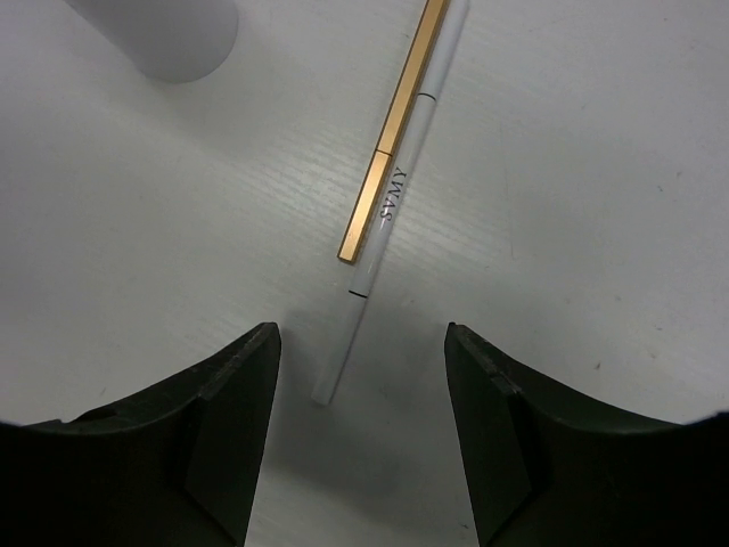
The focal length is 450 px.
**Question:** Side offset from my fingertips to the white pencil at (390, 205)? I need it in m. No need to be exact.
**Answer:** 0.01 m to the right

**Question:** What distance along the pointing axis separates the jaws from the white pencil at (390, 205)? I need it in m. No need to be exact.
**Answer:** 0.04 m

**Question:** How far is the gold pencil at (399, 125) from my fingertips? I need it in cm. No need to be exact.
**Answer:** 7 cm

